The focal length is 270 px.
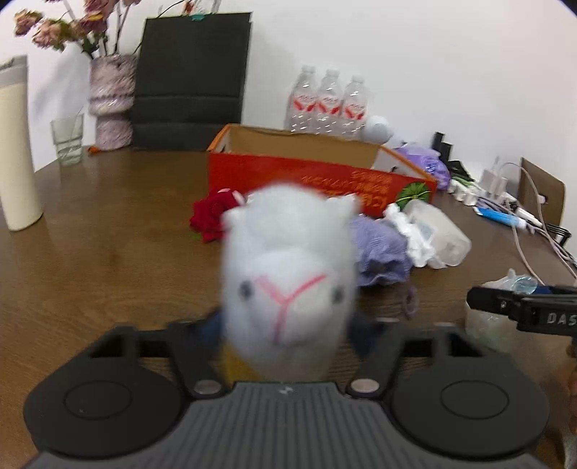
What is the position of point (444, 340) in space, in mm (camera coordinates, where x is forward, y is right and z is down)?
(77, 54, 34)

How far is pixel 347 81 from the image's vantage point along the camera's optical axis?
58.7cm

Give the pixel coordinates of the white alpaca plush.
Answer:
(288, 274)

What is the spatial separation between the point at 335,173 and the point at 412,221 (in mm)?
111

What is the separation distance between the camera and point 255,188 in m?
0.32

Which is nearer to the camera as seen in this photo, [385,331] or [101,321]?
[385,331]

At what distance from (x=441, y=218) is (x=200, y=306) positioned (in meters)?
0.29

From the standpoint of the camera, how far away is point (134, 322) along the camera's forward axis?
0.17 m

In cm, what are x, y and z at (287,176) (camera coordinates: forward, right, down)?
(31.7, 0.0, -7.9)

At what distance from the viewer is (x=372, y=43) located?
53.1 centimetres

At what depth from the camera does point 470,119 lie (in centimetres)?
64.9

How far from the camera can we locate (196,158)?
19.52 inches

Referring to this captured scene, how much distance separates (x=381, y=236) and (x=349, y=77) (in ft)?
1.79

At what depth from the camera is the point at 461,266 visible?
0.29 meters

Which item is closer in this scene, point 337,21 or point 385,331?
point 385,331

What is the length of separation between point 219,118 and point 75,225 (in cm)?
37.4

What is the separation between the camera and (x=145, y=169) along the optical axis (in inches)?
16.64

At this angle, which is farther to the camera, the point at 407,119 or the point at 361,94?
the point at 407,119
